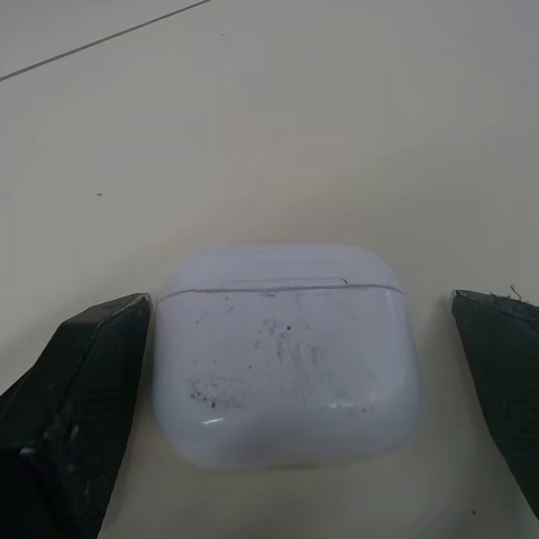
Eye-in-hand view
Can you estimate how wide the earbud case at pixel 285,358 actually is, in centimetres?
The earbud case at pixel 285,358: about 4.9 cm.
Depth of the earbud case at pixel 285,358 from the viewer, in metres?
The earbud case at pixel 285,358 sits about 0.076 m away.
